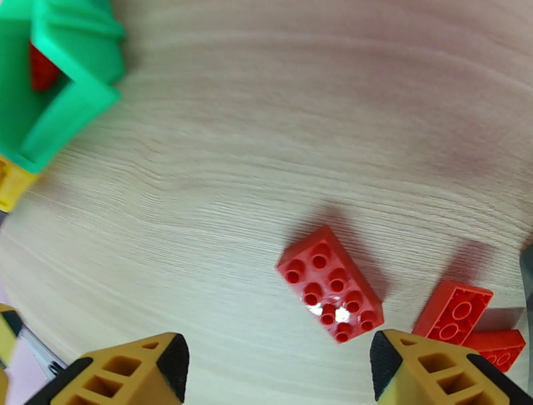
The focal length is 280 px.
how far ahead along the gripper direction is the green container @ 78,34
3 inches.

how far ahead along the gripper direction is the studs-up red lego @ 315,266
2 inches.

Is the studs-up red lego @ 315,266 sitting left or right of the fingertips?
Right.

Operator question: how far should I jog the arm left/right and up/down to center on the green container?
Left 4 inches, up 5 inches.

